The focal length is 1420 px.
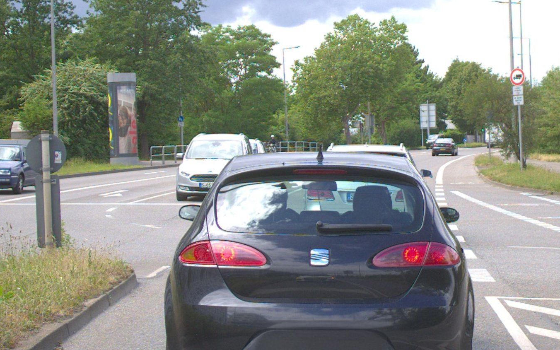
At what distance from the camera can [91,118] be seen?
252 ft

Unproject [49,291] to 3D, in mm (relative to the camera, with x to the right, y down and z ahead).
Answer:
(-1965, 989, 12165)

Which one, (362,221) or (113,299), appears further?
(113,299)

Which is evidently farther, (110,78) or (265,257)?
(110,78)

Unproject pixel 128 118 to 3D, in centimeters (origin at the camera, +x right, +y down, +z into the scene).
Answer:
(-777, -287, 7283)

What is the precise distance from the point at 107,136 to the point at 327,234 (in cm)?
7183

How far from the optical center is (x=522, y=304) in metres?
13.5

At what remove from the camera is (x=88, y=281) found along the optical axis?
12894 millimetres

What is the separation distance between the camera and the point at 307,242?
7.27m

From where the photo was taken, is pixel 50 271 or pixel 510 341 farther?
pixel 50 271

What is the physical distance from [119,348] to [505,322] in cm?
346

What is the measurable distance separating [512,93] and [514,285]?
35.0 m

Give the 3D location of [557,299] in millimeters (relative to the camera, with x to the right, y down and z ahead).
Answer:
(2714, 1213, 13851)

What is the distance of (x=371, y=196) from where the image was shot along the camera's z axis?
347 inches

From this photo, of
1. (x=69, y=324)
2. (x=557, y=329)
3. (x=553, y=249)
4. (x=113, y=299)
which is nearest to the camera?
(x=69, y=324)

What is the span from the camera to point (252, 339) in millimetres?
7119

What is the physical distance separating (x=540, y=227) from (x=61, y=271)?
13842 mm

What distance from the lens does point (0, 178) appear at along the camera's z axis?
39660 millimetres

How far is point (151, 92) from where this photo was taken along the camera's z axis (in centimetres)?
7929

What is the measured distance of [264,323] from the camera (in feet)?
23.5

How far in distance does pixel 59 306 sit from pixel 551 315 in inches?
171

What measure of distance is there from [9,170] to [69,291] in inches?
1113

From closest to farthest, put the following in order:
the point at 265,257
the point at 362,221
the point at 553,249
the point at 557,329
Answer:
the point at 265,257, the point at 362,221, the point at 557,329, the point at 553,249
